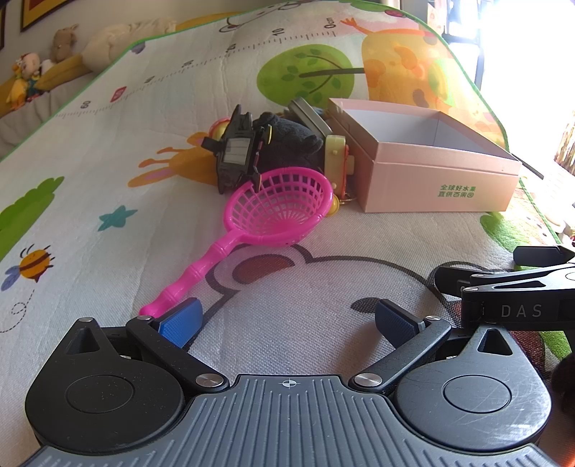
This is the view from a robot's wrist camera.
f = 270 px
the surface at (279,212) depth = 21 centimetres
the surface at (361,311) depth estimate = 16 centimetres
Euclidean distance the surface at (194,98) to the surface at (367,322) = 46 centimetres
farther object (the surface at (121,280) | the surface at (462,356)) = the surface at (121,280)
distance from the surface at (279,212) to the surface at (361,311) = 10 centimetres
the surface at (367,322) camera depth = 15 centimetres
